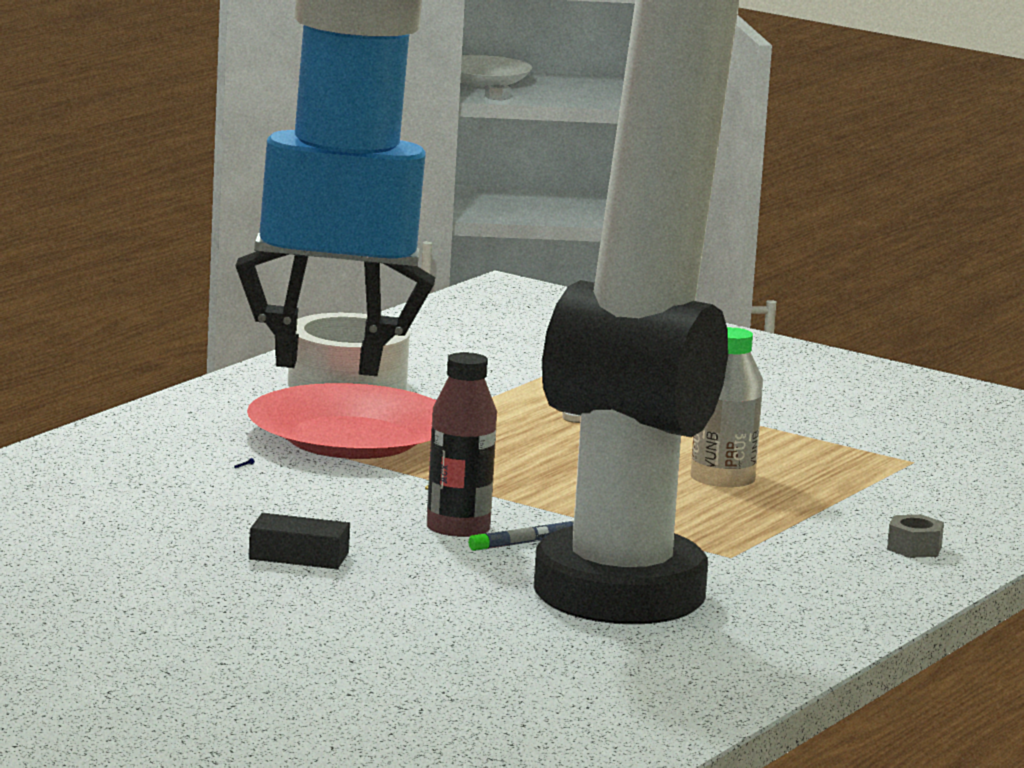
- I'd like the distance from the camera to the nut near <915, 536>. No need to be exact.
- The camera is separated from the nut near <915, 536> by 3.0 m.
- What's the spatial distance between the plate near <346, 419> and the block near <299, 540>? No need to be exact.
- From the plate near <346, 419> to the block near <299, 540> it is 0.3 m.
- Please report the distance between the lens and point <6, 223>. No need to be exact.
- From where the picture was taken, point <6, 223> is about 6.2 m away.
- Assess if point <37, 62> is at a larger distance from the camera than the block near <299, 540>. Return a boolean.
- True
- Please tell me the depth of the plate near <346, 419> as seen from the camera. No need to be exact.
- Along the camera's viewing axis, the plate near <346, 419> is 3.2 m out.
